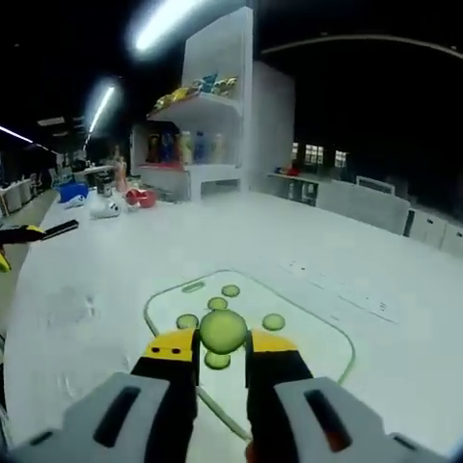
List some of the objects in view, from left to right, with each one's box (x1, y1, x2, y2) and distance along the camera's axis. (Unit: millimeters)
red object: [125, 189, 156, 208], 783 mm
white cutting board: [145, 270, 354, 435], 210 mm
white display shelf: [148, 93, 241, 131], 1015 mm
white bottle: [179, 131, 193, 165], 924 mm
white bottle: [210, 133, 225, 164], 1070 mm
white chair: [316, 180, 410, 234], 687 mm
white chair: [356, 176, 395, 195], 1497 mm

